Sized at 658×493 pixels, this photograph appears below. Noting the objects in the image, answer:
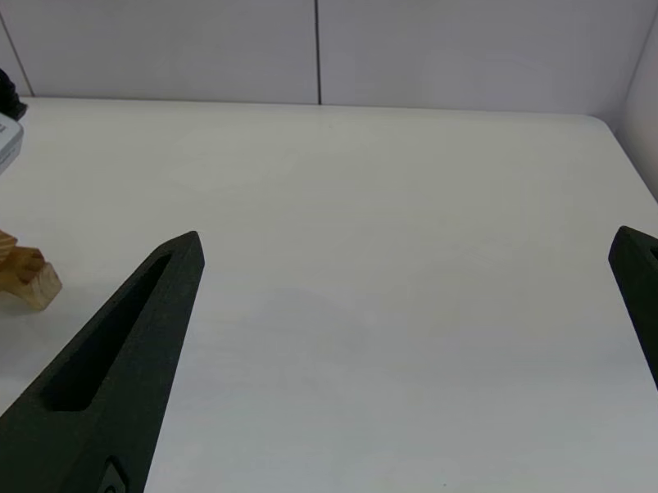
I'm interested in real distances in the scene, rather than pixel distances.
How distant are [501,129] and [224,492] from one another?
20.50 inches

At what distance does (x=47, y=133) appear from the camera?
65.7cm

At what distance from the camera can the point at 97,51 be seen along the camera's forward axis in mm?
673

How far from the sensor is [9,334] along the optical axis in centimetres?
40.3

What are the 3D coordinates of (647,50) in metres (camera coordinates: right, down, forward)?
(0.364, -0.224, 0.591)

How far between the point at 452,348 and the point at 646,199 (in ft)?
0.98

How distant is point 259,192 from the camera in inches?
21.51

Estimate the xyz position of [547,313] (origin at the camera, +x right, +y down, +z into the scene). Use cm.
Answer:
(17.1, 5.2, 40.2)

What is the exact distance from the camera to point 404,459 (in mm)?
312

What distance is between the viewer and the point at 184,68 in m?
0.68

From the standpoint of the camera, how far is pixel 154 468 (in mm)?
312

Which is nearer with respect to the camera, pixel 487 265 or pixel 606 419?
pixel 606 419

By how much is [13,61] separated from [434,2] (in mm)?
528

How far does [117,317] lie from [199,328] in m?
0.32

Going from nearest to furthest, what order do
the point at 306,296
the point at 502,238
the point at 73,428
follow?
1. the point at 73,428
2. the point at 306,296
3. the point at 502,238

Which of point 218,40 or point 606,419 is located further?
point 218,40

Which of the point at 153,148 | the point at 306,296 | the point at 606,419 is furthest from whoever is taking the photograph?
the point at 153,148

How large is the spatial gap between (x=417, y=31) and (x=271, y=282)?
1.187ft

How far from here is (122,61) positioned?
67.9 centimetres

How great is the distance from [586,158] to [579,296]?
0.781 feet

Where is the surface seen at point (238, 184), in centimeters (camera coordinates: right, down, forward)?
(-9.3, -6.4, 55.9)

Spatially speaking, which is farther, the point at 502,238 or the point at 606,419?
the point at 502,238

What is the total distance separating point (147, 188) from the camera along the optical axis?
55.7 cm
